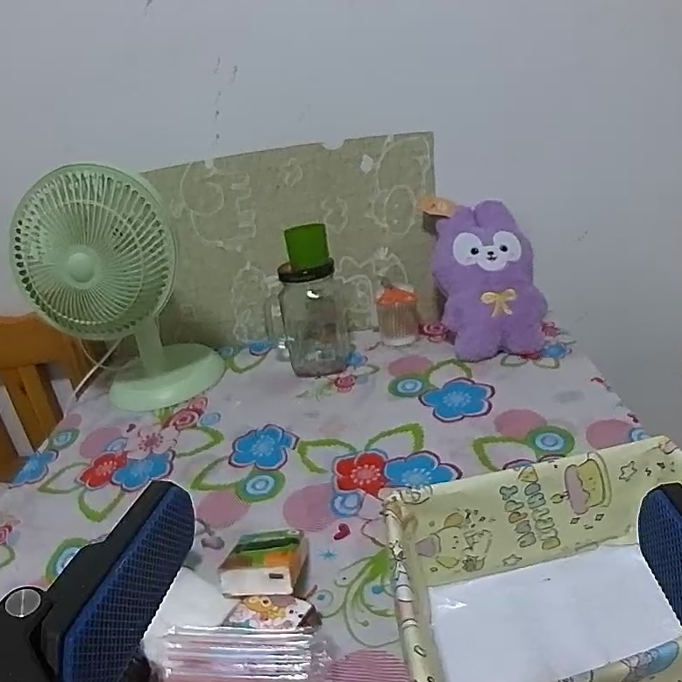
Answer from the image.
Someone sees this photo directly on a screen. Which half, right or left, should they look at to find the purple plush bunny?
(A) left
(B) right
=> B
If I poke the purple plush bunny on its right side, will it slide toward the centre of the photo?
(A) yes
(B) no
=> A
